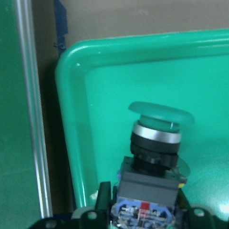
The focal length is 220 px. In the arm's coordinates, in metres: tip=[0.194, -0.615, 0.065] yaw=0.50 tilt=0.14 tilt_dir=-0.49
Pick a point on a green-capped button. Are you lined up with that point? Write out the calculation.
Green-capped button: at (159, 138)
Where the gripper would land: (128, 156)
Error right in the image ≈ 0.008 m
Error up in the image ≈ 0.052 m
Image right, in the arm's axes = (cos(yaw), sin(yaw)) = (cos(0.50), sin(0.50)) = (0.878, 0.479)
Image up, in the arm's axes = (-sin(yaw), cos(yaw)) = (-0.479, 0.878)
Move = error right × image right + error up × image up = 0.008 × (0.878, 0.479) + 0.052 × (-0.479, 0.878) = (-0.018, 0.049) m
New position = tip + move = (0.194, -0.615) + (-0.018, 0.049) = (0.176, -0.566) m
Length of the move = √((-0.018)² + 0.049²) = 0.052 m
Lined up (within 0.02 m)? 0.052 ≥ 0.02, so no
